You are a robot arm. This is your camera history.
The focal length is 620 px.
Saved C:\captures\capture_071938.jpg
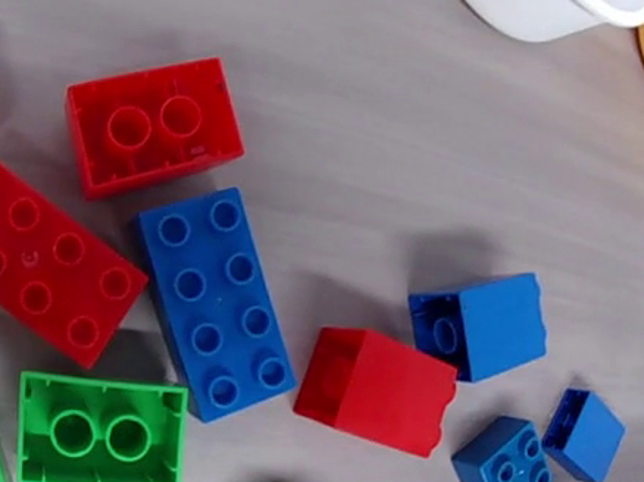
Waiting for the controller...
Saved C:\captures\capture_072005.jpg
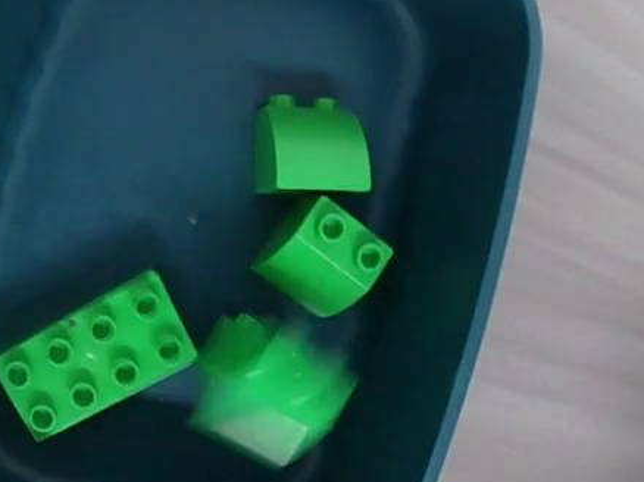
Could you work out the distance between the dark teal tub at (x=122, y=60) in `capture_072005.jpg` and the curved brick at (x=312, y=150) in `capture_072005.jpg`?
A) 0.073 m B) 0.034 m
A)
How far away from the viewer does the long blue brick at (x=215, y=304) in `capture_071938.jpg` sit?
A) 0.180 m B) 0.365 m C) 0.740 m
A)
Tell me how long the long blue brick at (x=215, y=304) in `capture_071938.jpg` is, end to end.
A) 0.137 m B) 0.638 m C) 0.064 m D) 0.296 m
C)
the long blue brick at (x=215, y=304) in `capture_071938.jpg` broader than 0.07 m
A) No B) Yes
A)
